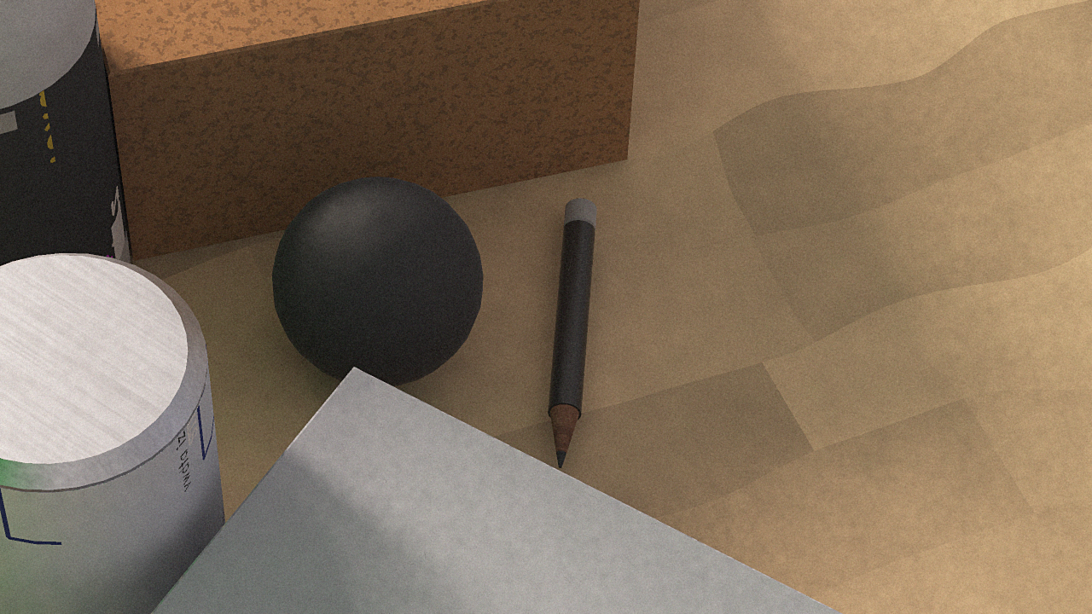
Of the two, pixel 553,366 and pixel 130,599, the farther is pixel 553,366.
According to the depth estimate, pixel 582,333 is 0.762 m from the camera.
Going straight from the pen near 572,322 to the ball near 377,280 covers 0.070 m.
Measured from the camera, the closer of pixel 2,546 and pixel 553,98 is pixel 2,546.
